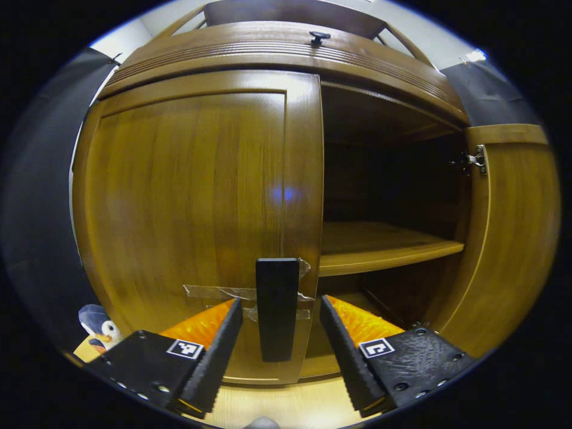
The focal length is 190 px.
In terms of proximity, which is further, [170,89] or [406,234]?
[406,234]

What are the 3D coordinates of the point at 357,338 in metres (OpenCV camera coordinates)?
(0.038, 0.075, 0.076)

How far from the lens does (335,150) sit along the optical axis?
48.1cm

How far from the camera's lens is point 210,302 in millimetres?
150

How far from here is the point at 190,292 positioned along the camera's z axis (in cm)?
14.6

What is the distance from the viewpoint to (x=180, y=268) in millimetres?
143

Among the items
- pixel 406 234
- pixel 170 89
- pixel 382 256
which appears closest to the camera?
pixel 170 89

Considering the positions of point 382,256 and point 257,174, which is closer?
point 257,174

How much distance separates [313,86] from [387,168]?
362 mm

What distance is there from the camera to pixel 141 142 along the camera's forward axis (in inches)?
4.81

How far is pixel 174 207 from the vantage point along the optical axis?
0.14 meters

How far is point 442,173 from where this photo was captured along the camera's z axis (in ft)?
0.79

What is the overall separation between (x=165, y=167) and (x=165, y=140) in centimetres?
2.8

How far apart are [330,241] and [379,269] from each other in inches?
3.52

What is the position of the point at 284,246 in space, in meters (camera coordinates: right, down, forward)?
(-0.001, 0.029, 0.150)

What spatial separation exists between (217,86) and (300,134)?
9.5 cm

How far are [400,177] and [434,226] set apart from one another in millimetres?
158

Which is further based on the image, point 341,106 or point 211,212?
point 341,106

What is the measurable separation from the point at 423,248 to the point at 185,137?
292 millimetres

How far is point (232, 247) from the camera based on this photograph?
0.483ft

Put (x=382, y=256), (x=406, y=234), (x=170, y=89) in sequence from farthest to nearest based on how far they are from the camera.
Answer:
(x=406, y=234) > (x=382, y=256) > (x=170, y=89)

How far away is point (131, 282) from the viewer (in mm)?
135

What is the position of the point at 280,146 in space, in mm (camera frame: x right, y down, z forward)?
(-4, -62, 144)
